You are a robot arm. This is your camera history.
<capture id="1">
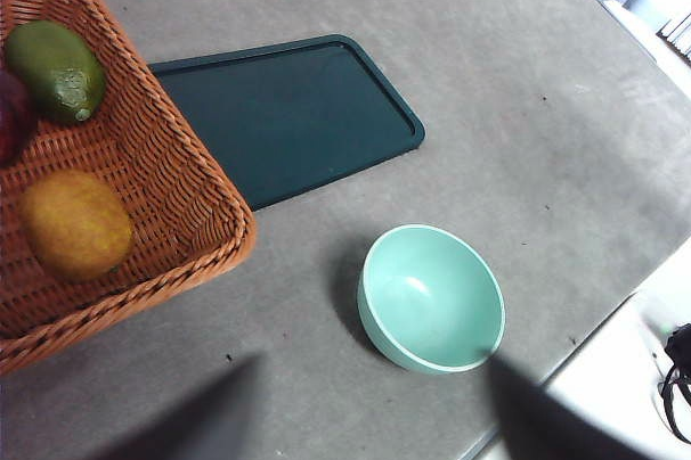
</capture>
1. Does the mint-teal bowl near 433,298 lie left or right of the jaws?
Right.
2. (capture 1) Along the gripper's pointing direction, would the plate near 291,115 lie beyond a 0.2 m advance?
Yes.
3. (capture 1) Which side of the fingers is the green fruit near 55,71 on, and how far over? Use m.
Left by 0.215 m.
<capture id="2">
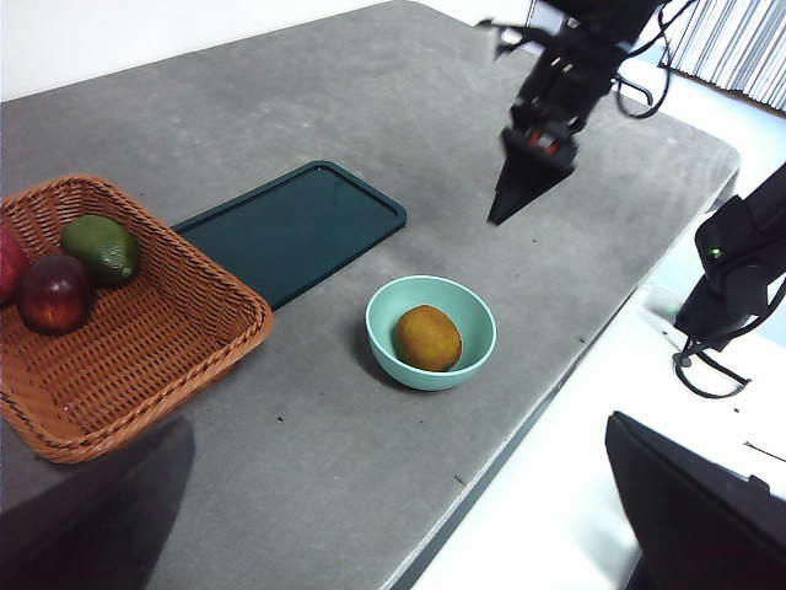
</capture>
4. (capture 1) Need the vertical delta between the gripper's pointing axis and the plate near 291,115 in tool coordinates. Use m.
Up by 0.009 m.
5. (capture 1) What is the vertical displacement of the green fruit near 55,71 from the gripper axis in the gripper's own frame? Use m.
Up by 0.055 m.
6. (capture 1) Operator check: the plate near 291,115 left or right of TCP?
Left.
